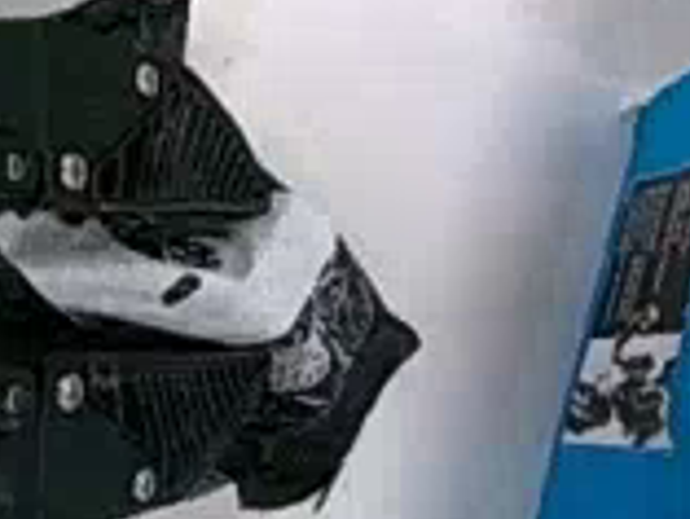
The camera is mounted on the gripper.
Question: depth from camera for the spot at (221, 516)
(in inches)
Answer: 9 inches

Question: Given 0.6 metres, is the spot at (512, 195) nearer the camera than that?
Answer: yes

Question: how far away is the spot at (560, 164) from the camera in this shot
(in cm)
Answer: 29 centimetres

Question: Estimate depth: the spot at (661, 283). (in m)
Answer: 0.26 metres

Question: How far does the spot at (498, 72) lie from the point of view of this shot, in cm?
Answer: 27 centimetres

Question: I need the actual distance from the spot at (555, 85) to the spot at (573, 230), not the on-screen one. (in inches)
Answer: 2 inches

